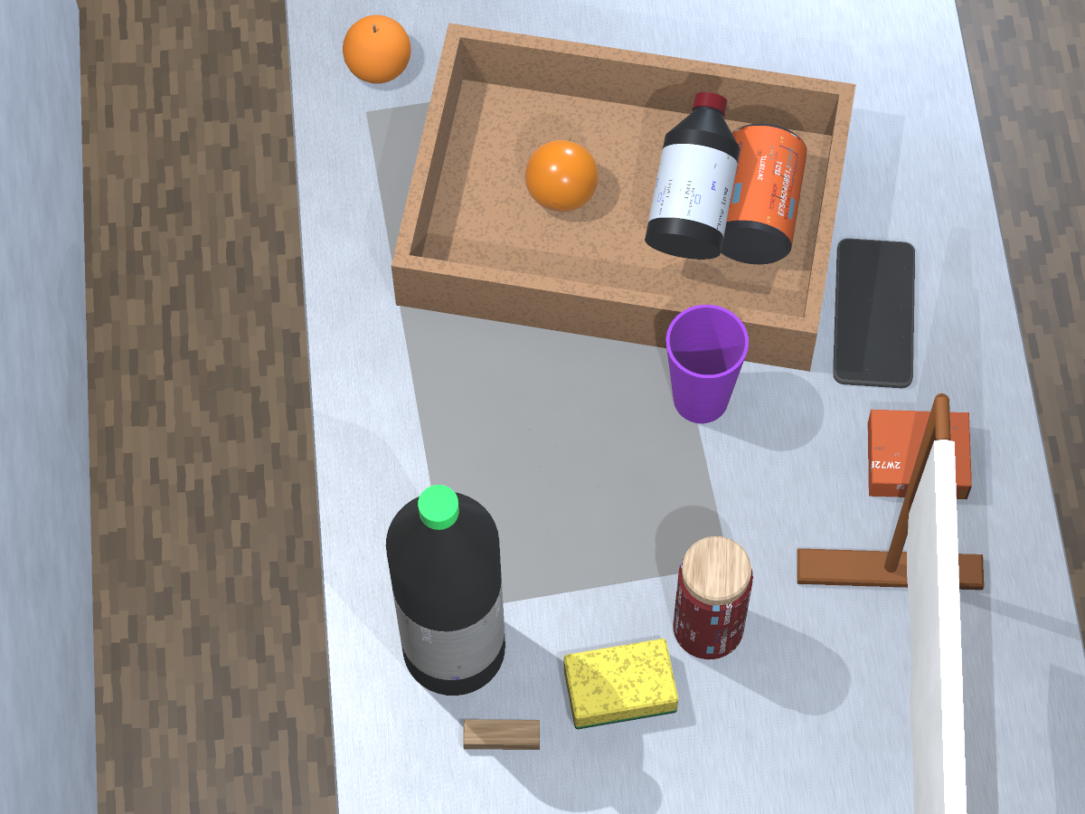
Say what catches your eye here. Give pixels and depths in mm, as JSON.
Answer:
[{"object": "bottle", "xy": [694, 183], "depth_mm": 2267}, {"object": "phone", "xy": [874, 313], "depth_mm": 2334}]

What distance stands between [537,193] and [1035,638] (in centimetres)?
59.6

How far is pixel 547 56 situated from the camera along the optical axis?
2.388m

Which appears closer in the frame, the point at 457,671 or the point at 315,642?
the point at 457,671

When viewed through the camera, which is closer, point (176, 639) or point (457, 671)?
point (457, 671)

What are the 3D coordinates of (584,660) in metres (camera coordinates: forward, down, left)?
(2.169, 0.213, -0.035)

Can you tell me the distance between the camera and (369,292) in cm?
235.6

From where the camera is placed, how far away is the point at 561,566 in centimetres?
223.9

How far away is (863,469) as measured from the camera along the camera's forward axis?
2.277 metres

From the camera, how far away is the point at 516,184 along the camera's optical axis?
2.401m

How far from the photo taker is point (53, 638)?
2656 mm

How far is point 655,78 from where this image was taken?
238.7 cm

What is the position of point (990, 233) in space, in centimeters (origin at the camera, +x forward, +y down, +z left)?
(237.8, -16.0, -41.3)

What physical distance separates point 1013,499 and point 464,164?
59.4 centimetres

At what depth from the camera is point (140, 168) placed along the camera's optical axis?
3.198 meters

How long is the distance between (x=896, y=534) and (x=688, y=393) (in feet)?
0.730

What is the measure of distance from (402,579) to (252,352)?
3.765 feet
